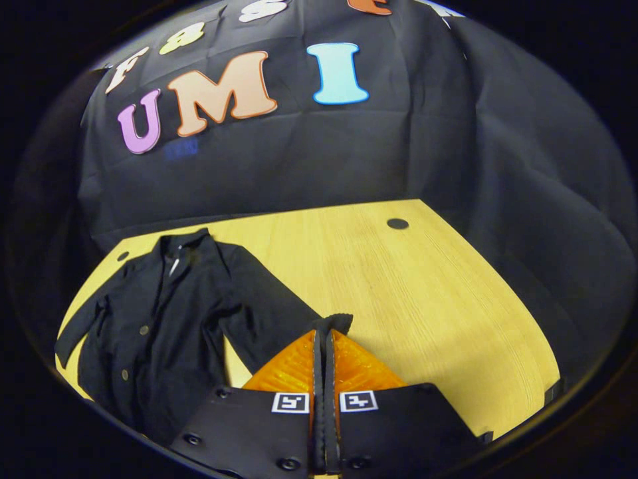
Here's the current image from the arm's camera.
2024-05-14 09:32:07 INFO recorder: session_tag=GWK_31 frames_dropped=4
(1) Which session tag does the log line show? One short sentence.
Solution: The session tag is GWK_31.
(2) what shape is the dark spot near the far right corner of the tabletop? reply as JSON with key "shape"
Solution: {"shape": "oval"}
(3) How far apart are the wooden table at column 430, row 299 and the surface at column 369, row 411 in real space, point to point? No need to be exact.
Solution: 267 mm.
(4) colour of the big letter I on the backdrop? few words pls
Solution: light blue
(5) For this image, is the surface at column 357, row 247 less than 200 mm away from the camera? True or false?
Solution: False.
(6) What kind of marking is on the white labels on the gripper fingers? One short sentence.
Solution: They have black-and-white square fiducial-style markers on them.
